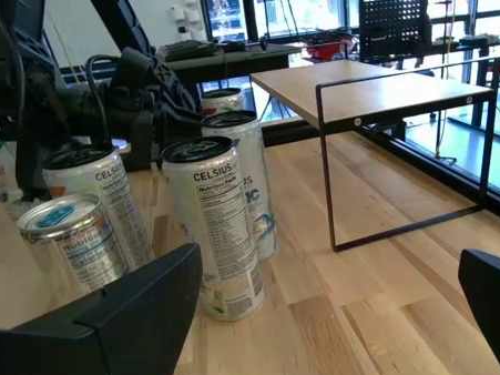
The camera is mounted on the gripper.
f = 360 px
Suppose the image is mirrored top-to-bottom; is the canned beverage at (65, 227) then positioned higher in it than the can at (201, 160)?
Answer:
yes
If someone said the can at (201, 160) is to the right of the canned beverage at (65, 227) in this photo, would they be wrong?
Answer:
no
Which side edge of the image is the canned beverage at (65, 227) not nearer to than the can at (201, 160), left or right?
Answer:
right
